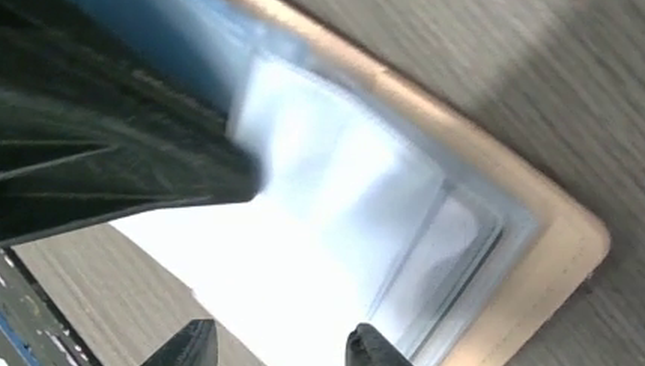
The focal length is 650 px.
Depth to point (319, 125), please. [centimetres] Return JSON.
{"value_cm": 15.3}
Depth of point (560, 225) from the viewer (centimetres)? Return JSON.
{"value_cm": 13.2}
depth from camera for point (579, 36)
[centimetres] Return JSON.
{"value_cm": 11.9}
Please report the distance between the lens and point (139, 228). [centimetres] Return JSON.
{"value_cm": 21.6}
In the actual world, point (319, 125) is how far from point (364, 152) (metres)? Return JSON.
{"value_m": 0.013}
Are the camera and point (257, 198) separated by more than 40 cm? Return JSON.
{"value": false}
